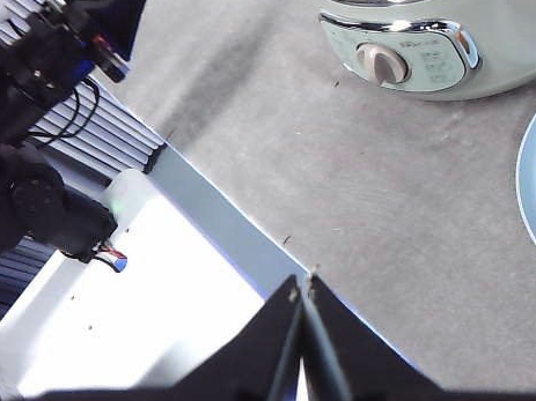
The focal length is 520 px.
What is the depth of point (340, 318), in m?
0.10
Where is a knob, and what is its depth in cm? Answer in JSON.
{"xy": [382, 62], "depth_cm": 36.6}
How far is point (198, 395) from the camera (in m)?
0.06
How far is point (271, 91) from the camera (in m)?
0.54
